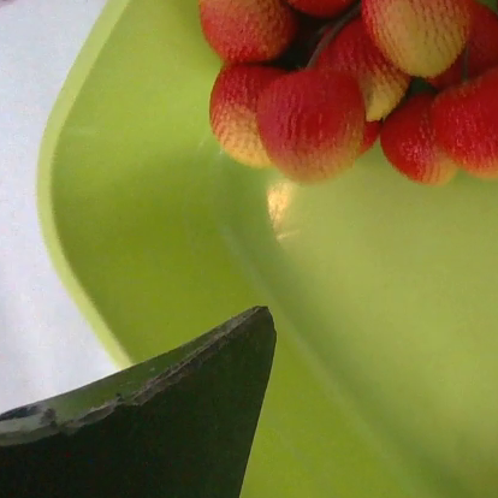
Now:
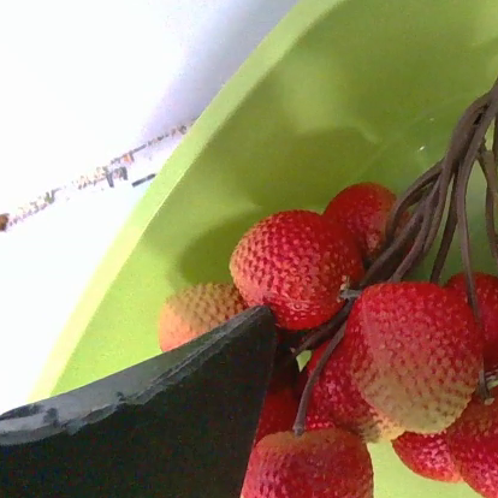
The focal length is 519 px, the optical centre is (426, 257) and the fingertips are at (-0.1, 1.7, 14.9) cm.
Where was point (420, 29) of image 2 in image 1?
out of view
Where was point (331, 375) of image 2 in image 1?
[344, 39]
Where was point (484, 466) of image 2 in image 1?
[459, 121]
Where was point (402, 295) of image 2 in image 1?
out of view
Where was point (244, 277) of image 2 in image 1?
out of view
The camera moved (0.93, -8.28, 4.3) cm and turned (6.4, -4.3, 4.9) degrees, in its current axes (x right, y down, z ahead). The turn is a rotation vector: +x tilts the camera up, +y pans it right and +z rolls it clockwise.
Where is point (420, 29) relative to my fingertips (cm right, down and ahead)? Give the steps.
In image 1: out of view, so can't triangulate
Depth ≈ 14.5 cm
Right of the camera = (x - centre x) · depth / focal length = (420 - 426) · 14.5 / 519 = -0.2 cm
Down from the camera = (y - centre y) · depth / focal length = (29 - 257) · 14.5 / 519 = -6.4 cm
From the fingertips = (right, down, depth) - fingertips = (-0.2, -6.4, 14.5) - (-0.1, 1.7, 14.9) = (-0.1, -8.1, -0.4) cm
If I closed now, would that point be between the fingertips? no
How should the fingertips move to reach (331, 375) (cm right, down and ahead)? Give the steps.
In image 1: (344, 39)
Lens distortion: small
Without the rotation = (344, 39) rotated by (-6.4, 4.3, -4.9) degrees = (371, 112)
Shift in y = 112 - 375 = -263 px
Pixels from centre = 112 - 257 = -145 px
Depth = (focal length · move down - pixels from centre · move ahead) / shift = (519 · (-8.28) - (-145) · 4.3) / (-263) = (-4297.32 - (-623.5)) / (-263) = -3673.82 / (-263) = 14.0 cm
Right of the camera = (x - centre x) · depth / focal length = (331 - 426) · 14.0 / 519 = -2.6 cm
Down from the camera = (y - centre y) · depth / focal length = (375 - 257) · 14.0 / 519 = 3.2 cm
From the fingertips = (right, down, depth) - fingertips = (-2.6, 3.2, 14.0) - (-0.1, 1.7, 14.9) = (-2.5, 1.5, -0.9) cm
If I closed now, would that point be between the fingertips? maybe
